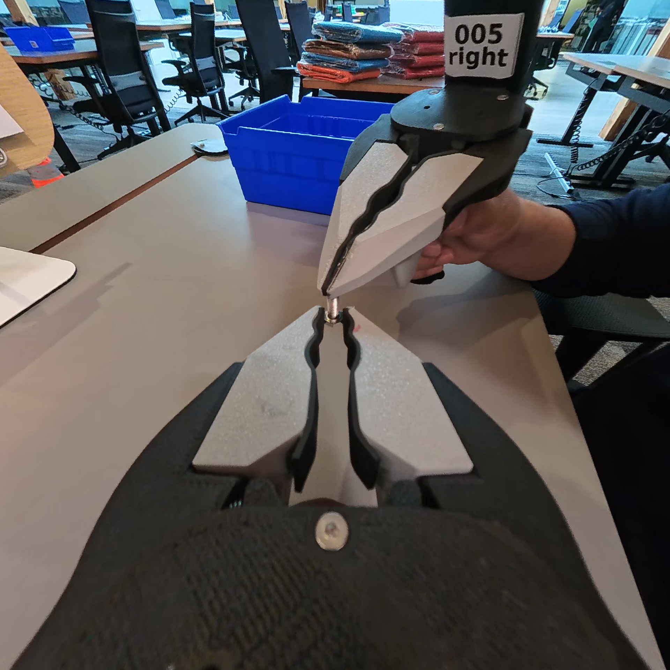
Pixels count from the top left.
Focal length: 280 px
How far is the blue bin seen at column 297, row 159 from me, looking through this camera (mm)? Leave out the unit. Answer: 367
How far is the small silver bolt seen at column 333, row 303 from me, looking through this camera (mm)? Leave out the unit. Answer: 139
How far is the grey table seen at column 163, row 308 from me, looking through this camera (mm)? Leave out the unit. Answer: 288
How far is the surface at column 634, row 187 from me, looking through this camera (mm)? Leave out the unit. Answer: 2385
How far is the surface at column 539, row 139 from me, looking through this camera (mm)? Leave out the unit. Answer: 3113
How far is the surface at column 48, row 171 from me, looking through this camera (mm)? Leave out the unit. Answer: 1366
